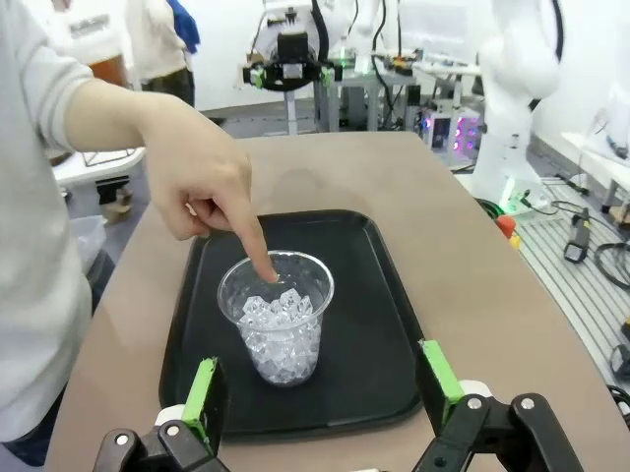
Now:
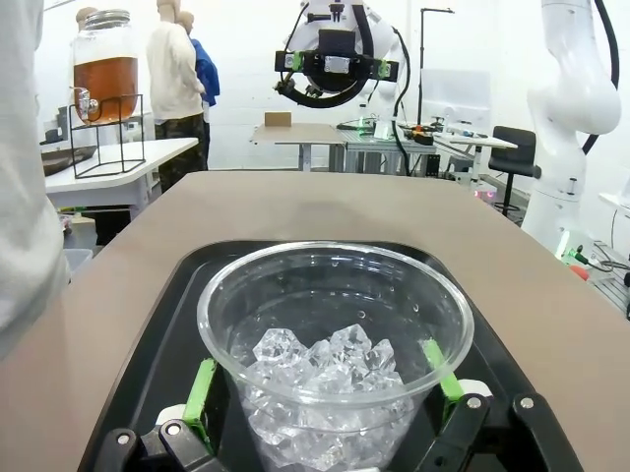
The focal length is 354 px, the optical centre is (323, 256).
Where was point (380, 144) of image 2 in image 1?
[361, 78]
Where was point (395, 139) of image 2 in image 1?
[375, 72]
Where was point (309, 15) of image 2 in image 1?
[269, 21]
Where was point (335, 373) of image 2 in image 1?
[281, 315]
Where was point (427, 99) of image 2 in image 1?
[406, 31]
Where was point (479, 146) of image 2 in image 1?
[459, 75]
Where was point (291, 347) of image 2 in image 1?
[261, 305]
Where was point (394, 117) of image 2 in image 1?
[373, 51]
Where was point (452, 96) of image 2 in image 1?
[430, 29]
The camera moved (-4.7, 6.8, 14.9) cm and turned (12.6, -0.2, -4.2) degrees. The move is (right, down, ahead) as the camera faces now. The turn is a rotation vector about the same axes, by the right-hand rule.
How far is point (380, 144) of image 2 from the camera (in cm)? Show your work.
Same point in image 1: (361, 78)
Lens distortion: too large to triangulate
Depth by eye ~ 223.2 cm
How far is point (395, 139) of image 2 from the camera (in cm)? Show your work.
Same point in image 1: (375, 72)
Lens distortion: too large to triangulate
Depth by eye ~ 227.8 cm
